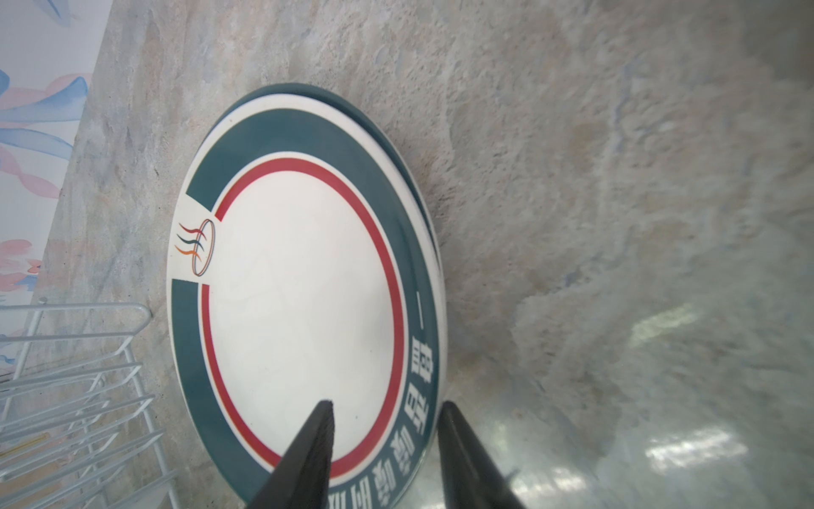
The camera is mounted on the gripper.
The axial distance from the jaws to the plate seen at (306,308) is 0.050 m.
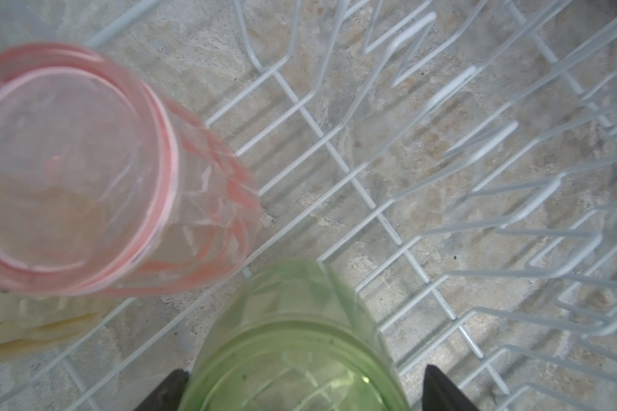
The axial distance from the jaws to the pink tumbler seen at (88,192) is 0.010 m.
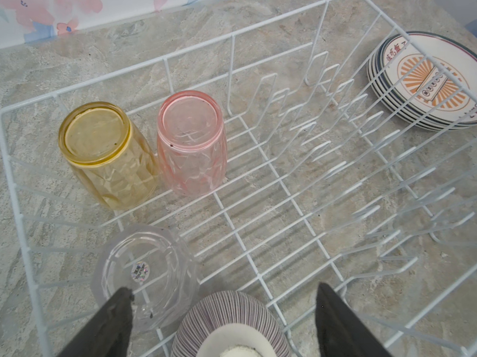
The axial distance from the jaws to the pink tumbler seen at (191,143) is 0.142 m.
